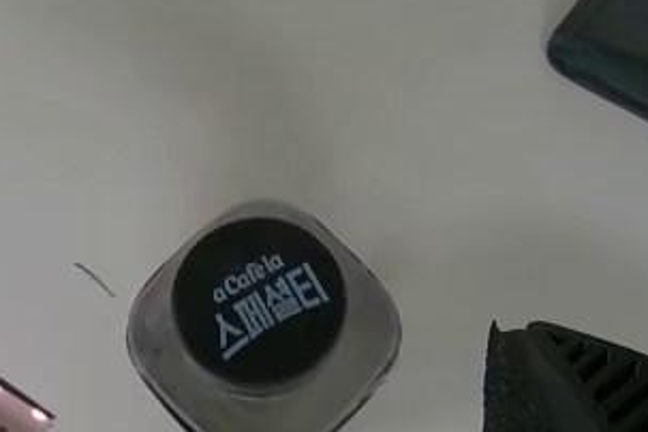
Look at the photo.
Question: Can the hand, opened 0.023 meters, get around the black cap seen at (x=257, y=296)? Return a boolean.
Answer: false

Question: How far back from the lens is the black cap seen at (x=257, y=296)? Reply in plain English.
Answer: About 0.185 meters from the camera.

